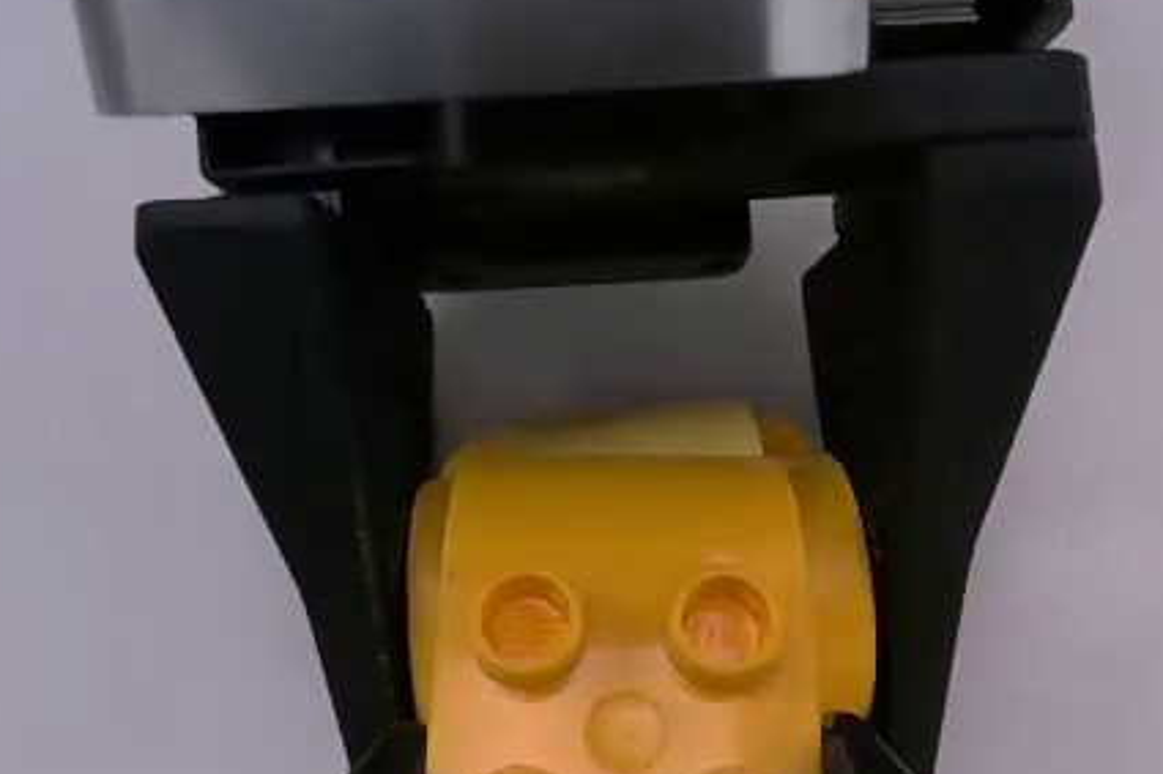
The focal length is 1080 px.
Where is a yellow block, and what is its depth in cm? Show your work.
Pixel: (647, 614)
Edges: (428, 719), (819, 719)
Apparent size = 819 − 428 = 391 px
True size ≈ 3.2 cm
Depth = focal length × true size ÷ apparent size = 1080 × 3.2 ÷ 391 = 8.8 cm
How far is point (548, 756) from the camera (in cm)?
8.5
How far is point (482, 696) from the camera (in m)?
0.087
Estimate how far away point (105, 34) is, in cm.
7.0
